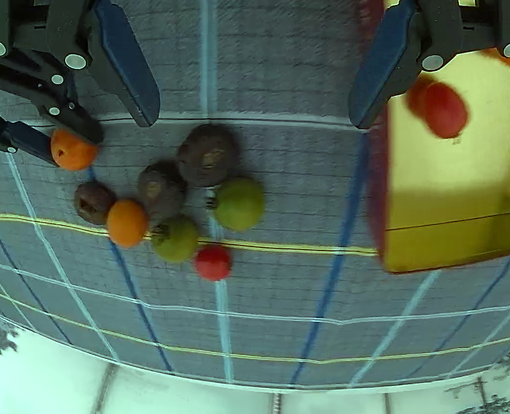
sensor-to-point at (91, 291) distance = 33 cm
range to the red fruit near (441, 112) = 14 cm
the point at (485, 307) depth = 29 cm
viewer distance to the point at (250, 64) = 16 cm
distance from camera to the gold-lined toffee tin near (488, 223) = 20 cm
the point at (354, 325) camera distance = 31 cm
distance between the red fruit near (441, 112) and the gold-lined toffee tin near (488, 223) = 13 cm
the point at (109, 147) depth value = 20 cm
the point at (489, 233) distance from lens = 19 cm
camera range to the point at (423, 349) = 35 cm
